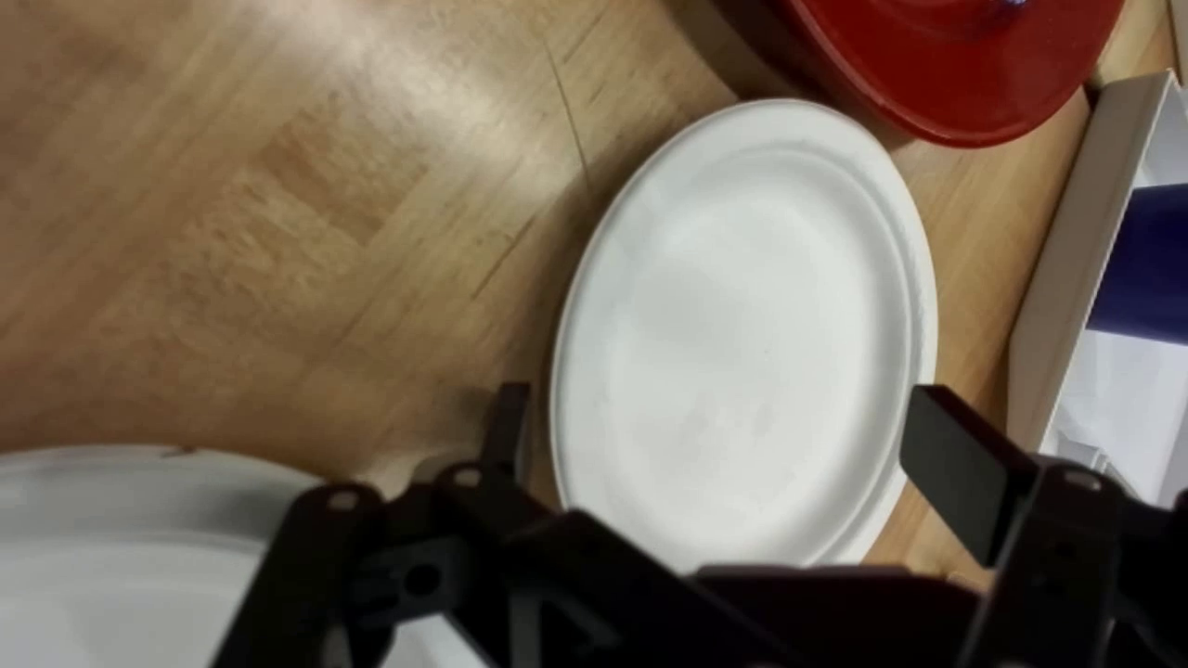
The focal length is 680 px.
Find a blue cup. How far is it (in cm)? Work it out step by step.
Position in the image: (1140, 307)
Edge pixels: (1137, 189), (1137, 337)
Apparent size = 337 - 189 = 148 px
Real size: about 6.3 cm
Distance = focal length * real size / apparent size = 680 * 6.3 / 148 = 28.9 cm
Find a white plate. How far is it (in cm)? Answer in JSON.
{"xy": [748, 332], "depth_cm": 19.9}
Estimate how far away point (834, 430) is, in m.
0.23
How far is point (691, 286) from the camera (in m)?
0.18
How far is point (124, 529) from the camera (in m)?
0.11
